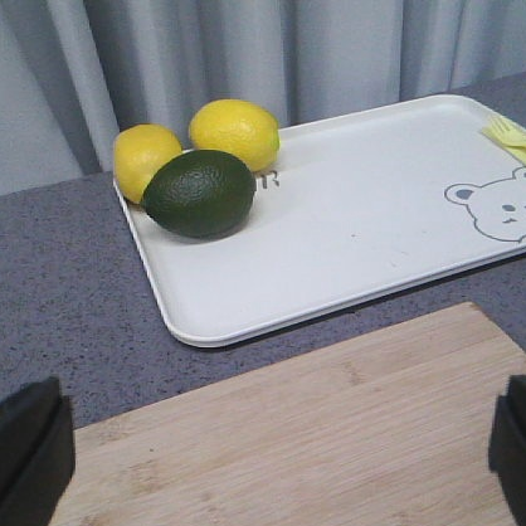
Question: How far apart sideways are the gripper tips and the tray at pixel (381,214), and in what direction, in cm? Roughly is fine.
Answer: It comes to 9 centimetres right.

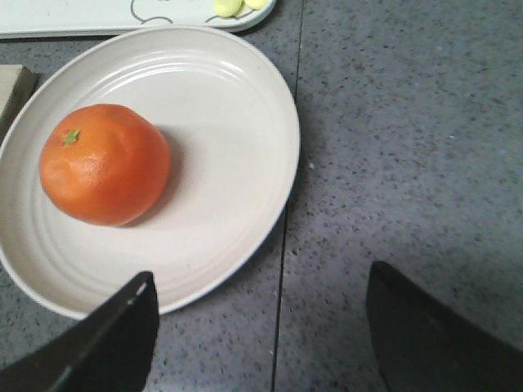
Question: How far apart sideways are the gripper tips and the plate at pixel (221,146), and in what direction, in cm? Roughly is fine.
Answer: It comes to 3 centimetres left.

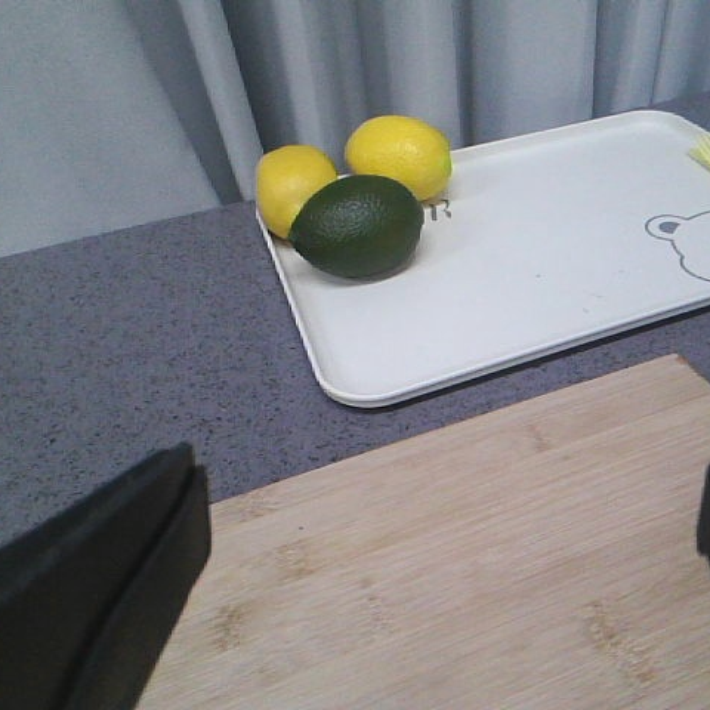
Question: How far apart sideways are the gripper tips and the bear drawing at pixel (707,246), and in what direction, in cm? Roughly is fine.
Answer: It comes to 18 centimetres right.

